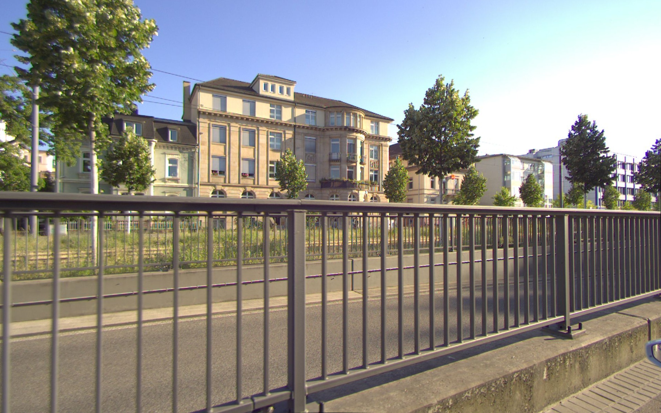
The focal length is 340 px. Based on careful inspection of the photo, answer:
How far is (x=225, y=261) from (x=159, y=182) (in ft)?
112

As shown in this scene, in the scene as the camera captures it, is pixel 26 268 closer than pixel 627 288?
No

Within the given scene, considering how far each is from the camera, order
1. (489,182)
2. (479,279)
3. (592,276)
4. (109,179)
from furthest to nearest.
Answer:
(489,182)
(109,179)
(479,279)
(592,276)

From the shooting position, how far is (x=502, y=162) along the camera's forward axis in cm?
6731

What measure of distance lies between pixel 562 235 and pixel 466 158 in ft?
30.2

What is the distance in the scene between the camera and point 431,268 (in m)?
9.19

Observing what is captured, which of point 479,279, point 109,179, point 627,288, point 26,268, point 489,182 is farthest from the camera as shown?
point 489,182

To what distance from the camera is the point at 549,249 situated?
9.12ft

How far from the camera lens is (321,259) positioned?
297 inches

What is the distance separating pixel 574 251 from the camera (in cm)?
298

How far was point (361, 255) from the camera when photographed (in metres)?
8.19

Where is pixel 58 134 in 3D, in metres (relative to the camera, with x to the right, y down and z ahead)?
(-24.25, -6.37, 29.97)

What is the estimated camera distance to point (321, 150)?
155 feet

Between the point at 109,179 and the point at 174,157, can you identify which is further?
the point at 174,157

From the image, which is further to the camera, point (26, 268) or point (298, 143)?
point (298, 143)

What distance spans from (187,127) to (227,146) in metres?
4.83

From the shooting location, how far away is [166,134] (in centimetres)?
3766

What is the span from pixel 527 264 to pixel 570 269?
2.39 ft

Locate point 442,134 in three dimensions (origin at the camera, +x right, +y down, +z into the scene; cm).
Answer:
(362, -237, 1120)

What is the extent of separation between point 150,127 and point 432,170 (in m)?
33.9

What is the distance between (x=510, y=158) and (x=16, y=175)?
74703 millimetres

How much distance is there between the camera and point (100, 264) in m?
5.62

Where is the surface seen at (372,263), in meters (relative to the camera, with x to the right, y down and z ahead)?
(0.94, 1.25, 8.10)
